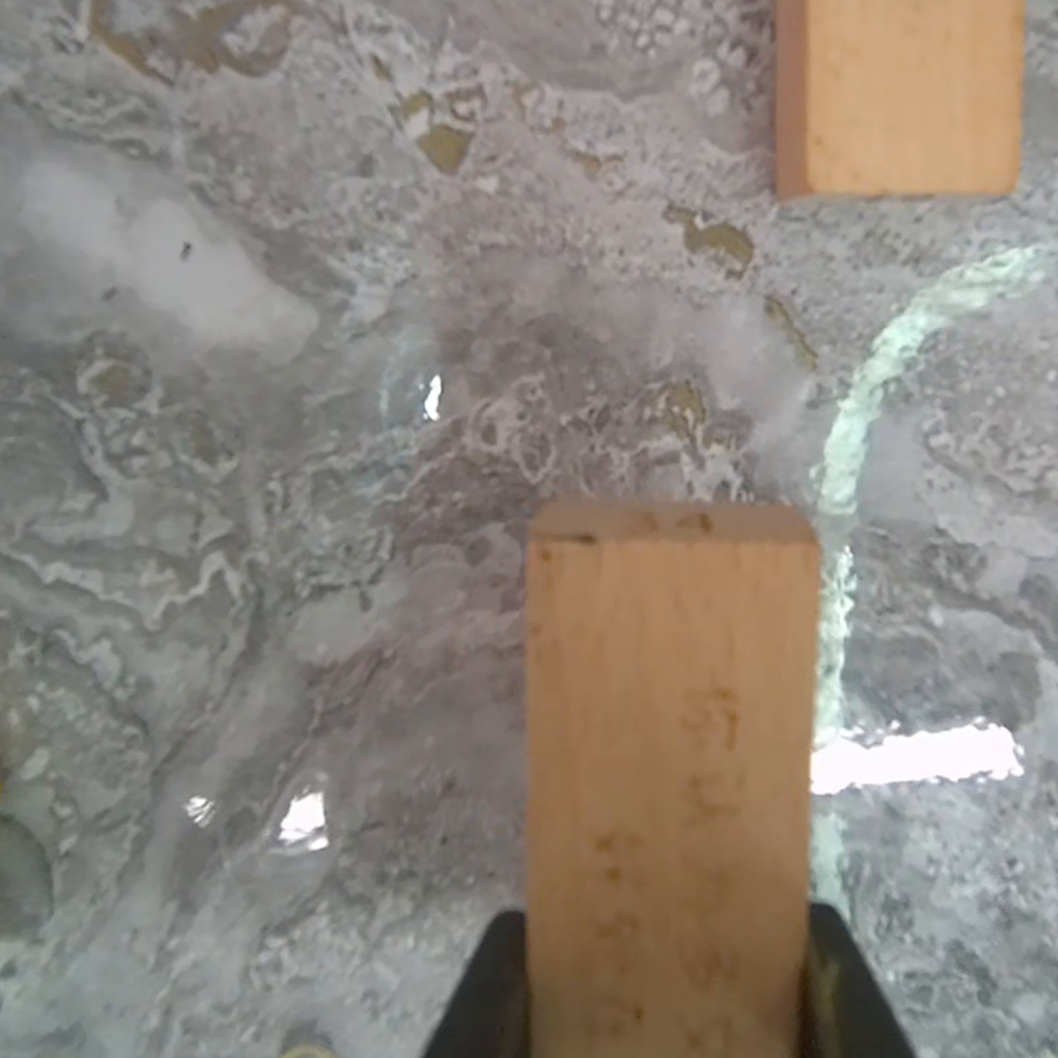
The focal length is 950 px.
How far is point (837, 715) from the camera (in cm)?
12.4
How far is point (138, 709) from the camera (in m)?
0.11
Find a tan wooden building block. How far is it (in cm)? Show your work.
Location: (671, 595)
Endpoints: (526, 887), (806, 887)
Span in pixels = 806 - 526 = 280 px
Physical span ≈ 2.4 cm
Distance = focal length × physical span / span in pixels = 950 × 2.4 / 280 = 8.1 cm
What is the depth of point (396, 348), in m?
0.11
